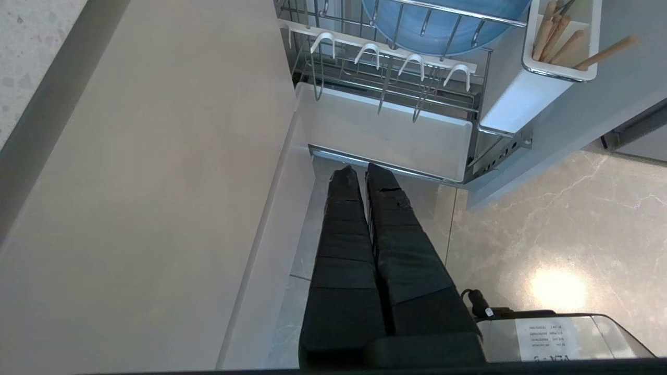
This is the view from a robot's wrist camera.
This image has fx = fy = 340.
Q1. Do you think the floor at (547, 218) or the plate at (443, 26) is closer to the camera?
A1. the plate

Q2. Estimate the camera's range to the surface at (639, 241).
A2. approx. 869 mm

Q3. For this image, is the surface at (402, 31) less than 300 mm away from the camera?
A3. no

